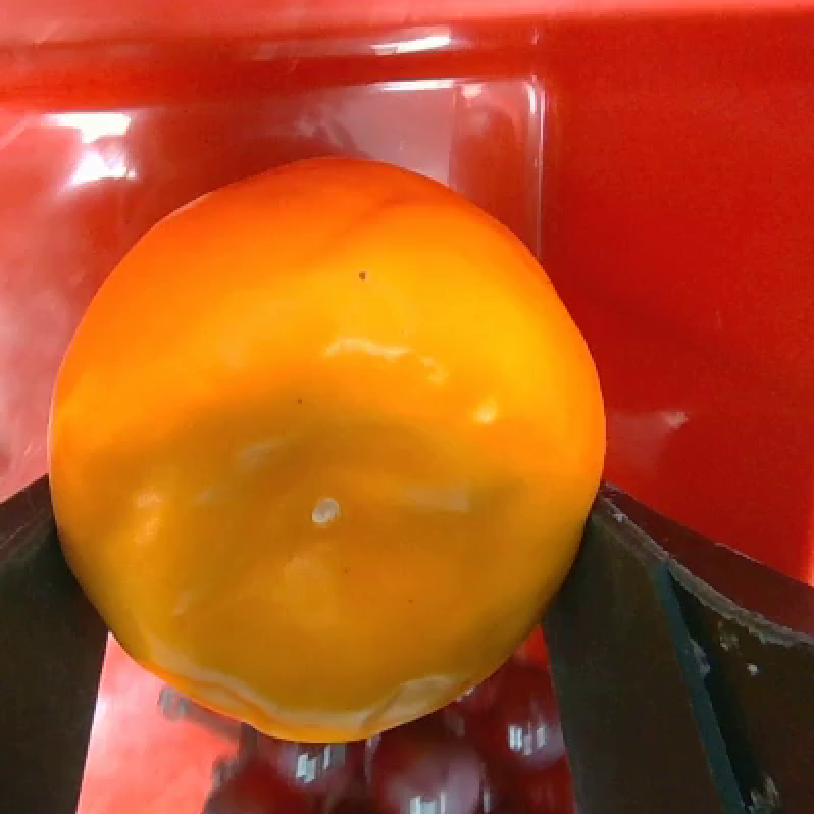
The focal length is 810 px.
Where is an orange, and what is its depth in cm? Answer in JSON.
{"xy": [329, 407], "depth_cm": 9.1}
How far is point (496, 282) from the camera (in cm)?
9.6
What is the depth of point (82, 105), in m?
0.134
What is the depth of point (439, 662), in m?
0.103
